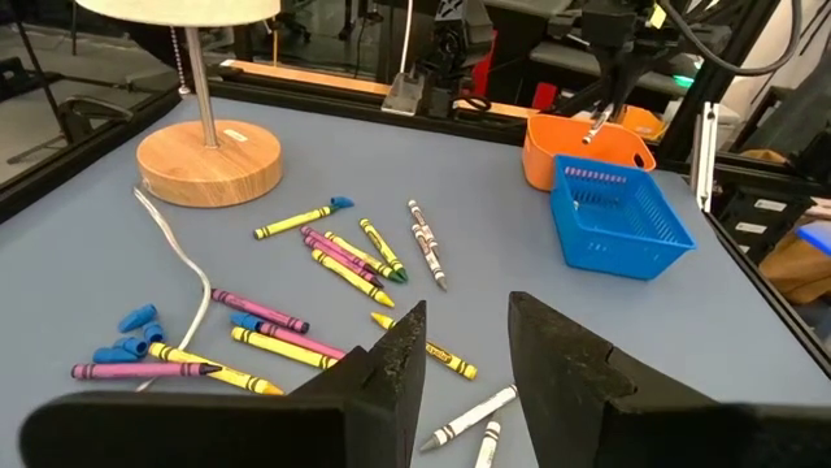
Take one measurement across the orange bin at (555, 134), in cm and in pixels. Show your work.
True size: about 16.5 cm
Edge pixels: (523, 152), (649, 152)
Size in pixels = 649 - 523 = 126 px
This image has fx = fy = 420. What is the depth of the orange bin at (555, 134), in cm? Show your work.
Distance = focal length * true size / size in pixels = 420 * 16.5 / 126 = 55.0 cm
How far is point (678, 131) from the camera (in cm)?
60.5
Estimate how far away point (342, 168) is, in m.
0.507
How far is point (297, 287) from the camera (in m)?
0.348
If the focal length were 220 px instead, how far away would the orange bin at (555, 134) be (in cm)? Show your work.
Distance = focal length * true size / size in pixels = 220 * 16.5 / 126 = 28.8 cm
